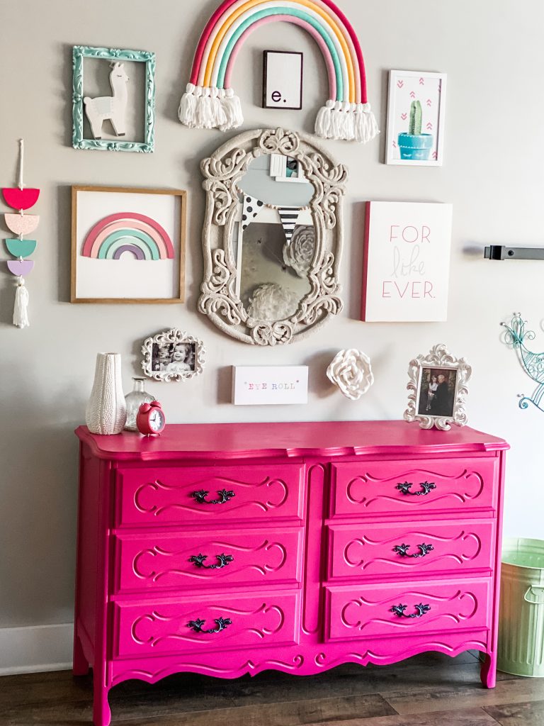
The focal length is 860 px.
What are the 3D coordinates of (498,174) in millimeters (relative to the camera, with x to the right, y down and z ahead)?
(837, -696, 3170)

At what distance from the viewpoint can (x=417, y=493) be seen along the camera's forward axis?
2.73 m

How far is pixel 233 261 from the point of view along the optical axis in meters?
2.90

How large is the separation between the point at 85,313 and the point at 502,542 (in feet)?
5.77

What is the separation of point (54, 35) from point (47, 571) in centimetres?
174

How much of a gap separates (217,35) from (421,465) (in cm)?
154

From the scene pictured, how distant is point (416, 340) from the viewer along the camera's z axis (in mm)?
3160

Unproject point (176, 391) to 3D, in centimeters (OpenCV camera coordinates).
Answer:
(-33, 10, 292)

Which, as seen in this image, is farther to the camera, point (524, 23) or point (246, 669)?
point (524, 23)

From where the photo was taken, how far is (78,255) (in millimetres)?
2770

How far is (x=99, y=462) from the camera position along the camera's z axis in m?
2.52

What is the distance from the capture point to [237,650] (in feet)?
8.59

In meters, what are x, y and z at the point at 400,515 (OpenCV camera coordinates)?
(0.41, 0.49, 2.73)

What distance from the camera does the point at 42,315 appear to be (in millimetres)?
2779

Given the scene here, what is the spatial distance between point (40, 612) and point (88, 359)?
0.87m

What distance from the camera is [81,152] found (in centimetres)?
276

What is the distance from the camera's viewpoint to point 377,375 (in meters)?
3.12

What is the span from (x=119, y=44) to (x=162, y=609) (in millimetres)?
1772

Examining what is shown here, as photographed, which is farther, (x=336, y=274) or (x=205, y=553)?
(x=336, y=274)

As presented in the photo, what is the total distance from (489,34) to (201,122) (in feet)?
3.73
